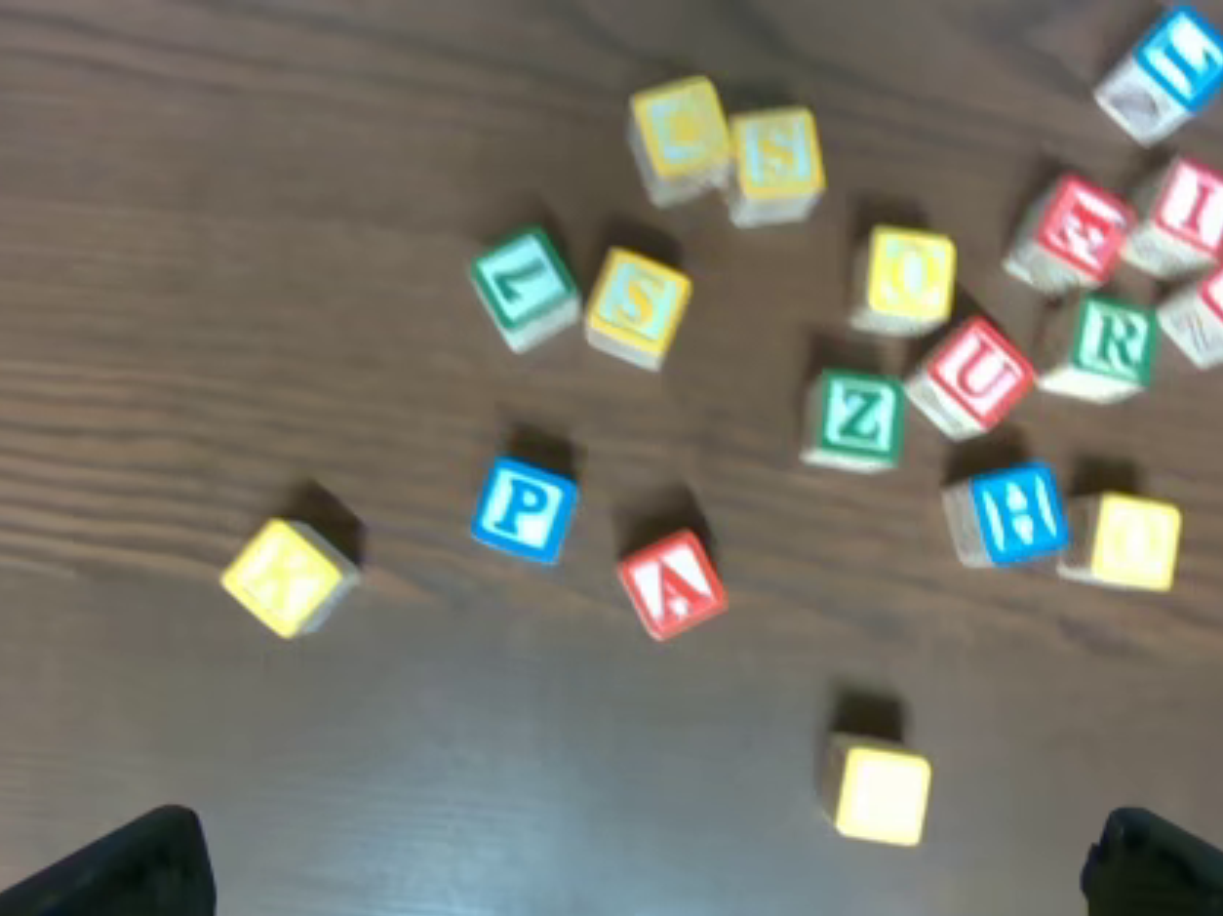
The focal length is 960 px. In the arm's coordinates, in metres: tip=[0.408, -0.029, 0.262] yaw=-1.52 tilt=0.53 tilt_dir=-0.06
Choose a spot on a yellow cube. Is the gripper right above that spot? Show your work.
Yellow cube: at (879, 771)
Where the gripper would land: (592, 666)
Offset right in the image: about 0.101 m
Offset up in the image: about -0.034 m
Image right, in the arm's axes = (cos(yaw), sin(yaw)) = (cos(-1.52), sin(-1.52)) = (0.051, -0.999)
Image up, in the arm's axes = (-sin(yaw), cos(yaw)) = (0.999, 0.051)
Move = offset right * image right + offset up * image up = 0.101 * (0.051, -0.999) + (-0.034) * (0.999, 0.051) = (-0.029, -0.103) m
New position = tip + move = (0.408, -0.029) + (-0.029, -0.103) = (0.379, -0.132) m
Length of the move = sqrt((-0.029)^2 + (-0.103)^2) = 0.107 m
Lined up (within 0.02 m)? 0.107 >= 0.02, so no
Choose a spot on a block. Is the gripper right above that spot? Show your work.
Block: at (288, 575)
Where the gripper would land: (592, 666)
Offset right in the image: about -0.106 m
Offset up in the image: about 0.033 m
Image right, in the arm's axes = (cos(yaw), sin(yaw)) = (cos(-1.52), sin(-1.52)) = (0.051, -0.999)
Image up, in the arm's axes = (-sin(yaw), cos(yaw)) = (0.999, 0.051)
Move = offset right * image right + offset up * image up = -0.106 * (0.051, -0.999) + 0.033 * (0.999, 0.051) = (0.028, 0.108) m
New position = tip + move = (0.408, -0.029) + (0.028, 0.108) = (0.436, 0.079) m
Length of the move = sqrt(0.028^2 + 0.108^2) = 0.112 m
Lined up (within 0.02 m)? 0.112 >= 0.02, so no
